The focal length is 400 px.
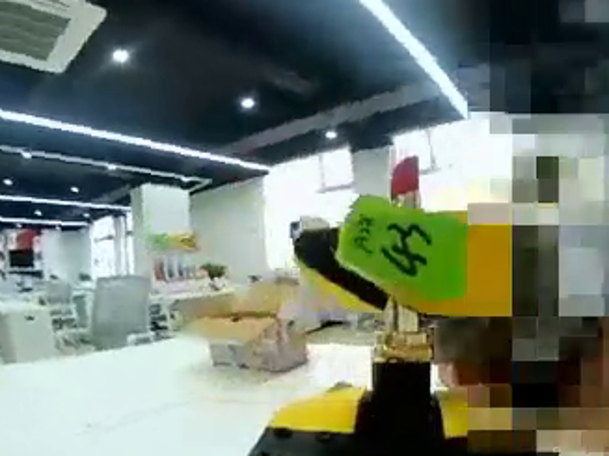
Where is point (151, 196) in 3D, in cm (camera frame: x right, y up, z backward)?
(-210.1, 38.8, -506.6)

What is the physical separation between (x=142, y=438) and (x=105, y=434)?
0.220ft

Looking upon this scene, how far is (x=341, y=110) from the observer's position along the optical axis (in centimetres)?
468.8

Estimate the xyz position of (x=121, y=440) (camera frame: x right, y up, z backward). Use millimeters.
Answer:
(-290, -310, -479)

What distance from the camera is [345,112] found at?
4.656 m

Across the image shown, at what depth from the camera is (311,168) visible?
19.581 feet

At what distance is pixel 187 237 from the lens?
509.4 cm

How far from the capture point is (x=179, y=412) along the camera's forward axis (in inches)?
24.27

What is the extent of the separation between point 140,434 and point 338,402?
55.9cm

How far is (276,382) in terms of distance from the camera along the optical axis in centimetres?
77.9

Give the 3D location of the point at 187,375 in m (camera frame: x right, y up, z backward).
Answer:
(-0.291, -0.343, -0.861)

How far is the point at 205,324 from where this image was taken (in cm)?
93.9

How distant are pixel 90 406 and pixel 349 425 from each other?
738 millimetres

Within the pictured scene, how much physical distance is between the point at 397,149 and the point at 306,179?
5.011ft

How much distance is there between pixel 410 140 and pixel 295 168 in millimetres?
1924

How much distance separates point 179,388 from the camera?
29.72 inches

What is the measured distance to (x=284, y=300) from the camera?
957 mm

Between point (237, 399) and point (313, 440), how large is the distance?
671mm
